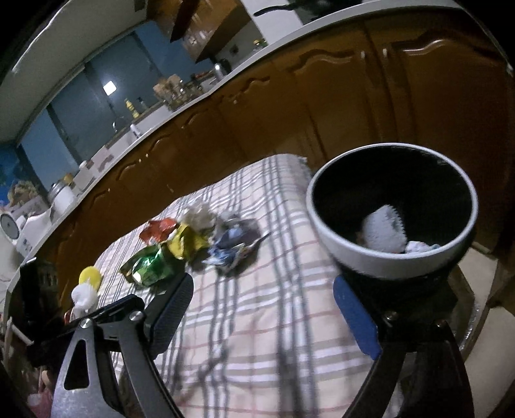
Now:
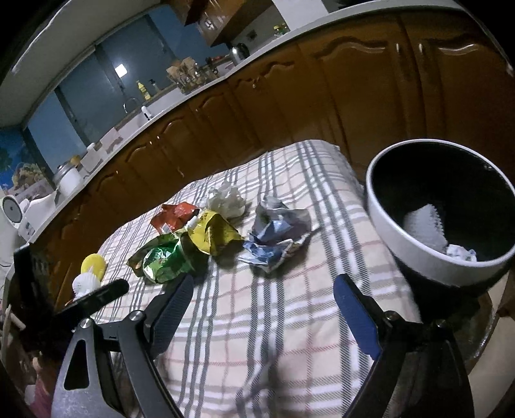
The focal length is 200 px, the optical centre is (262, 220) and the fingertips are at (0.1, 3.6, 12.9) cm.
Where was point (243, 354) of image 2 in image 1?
[206, 337]
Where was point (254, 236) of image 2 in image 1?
[215, 243]
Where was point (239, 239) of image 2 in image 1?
[207, 246]
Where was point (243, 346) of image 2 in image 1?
[206, 331]
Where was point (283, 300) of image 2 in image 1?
[237, 293]
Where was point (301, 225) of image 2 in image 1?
[253, 231]
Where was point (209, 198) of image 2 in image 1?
[183, 213]
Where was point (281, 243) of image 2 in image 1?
[235, 247]
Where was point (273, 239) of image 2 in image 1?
[230, 244]
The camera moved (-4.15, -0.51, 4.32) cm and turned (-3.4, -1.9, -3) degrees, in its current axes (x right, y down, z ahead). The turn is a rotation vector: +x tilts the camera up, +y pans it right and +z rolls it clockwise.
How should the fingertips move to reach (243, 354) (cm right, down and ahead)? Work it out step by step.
In image 1: (206, 337)
Lens distortion: large, but it has little effect on this depth
With the camera's turn undone = (206, 337) rotated by (3.4, 1.9, 3) degrees = (209, 318)
Parallax in y = 318 − 354 = -36 px
Pixels from centre = 318 − 220 = 98 px
Depth = (focal length × move down − pixels from centre × move ahead) ÷ parallax = (200 × (-0.51) − 98 × 4.32) ÷ (-36) = (-102 − 423.36) ÷ (-36) = -525.36 ÷ (-36) = 14.6 cm
Right of the camera ≈ -1.6 cm
Down from the camera ≈ 11.8 cm
From the fingertips = (right, down, depth) − fingertips = (-1.6, 11.8, 14.6) − (0.1, 3.6, 12.9) = (-1.7, 8.2, 1.7) cm
Between the fingers? no
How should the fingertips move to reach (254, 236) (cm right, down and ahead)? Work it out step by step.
In image 1: (215, 243)
Lens distortion: small
With the camera's turn undone = (215, 243) rotated by (3.4, 1.9, 3) degrees = (221, 229)
Parallax in x = 221 − 254 = -33 px
Pixels from centre = 221 − 262 = -41 px
Depth = (focal length × move right − pixels from centre × move ahead) ÷ parallax = (200 × (-4.15) − (-41) × 4.32) ÷ (-33) = (-830 − (-177.12)) ÷ (-33) = -652.88 ÷ (-33) = 19.8 cm
Right of the camera = (x − centre x) × depth ÷ focal length = (254 − 262) × 19.8 ÷ 200 = -0.8 cm
Down from the camera = (y − centre y) × depth ÷ focal length = (236 − 220) × 19.8 ÷ 200 = 1.6 cm
From the fingertips = (right, down, depth) − fingertips = (-0.8, 1.6, 19.8) − (0.1, 3.6, 12.9) = (-0.9, -2.0, 6.9) cm
Between the fingers? no
